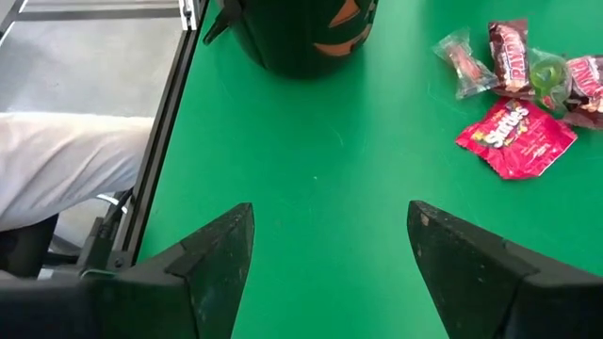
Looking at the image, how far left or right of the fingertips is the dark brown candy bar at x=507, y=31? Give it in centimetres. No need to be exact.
Right 19 cm.

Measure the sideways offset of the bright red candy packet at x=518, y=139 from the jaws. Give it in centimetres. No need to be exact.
Right 18 cm.

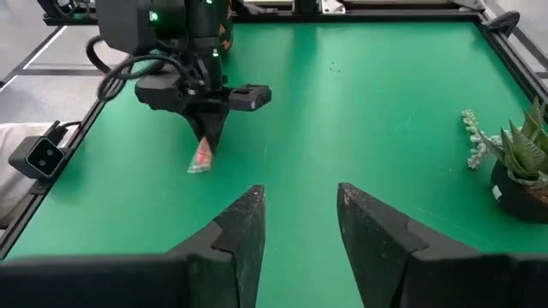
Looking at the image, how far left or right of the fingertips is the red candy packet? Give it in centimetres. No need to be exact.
Left 11 cm.

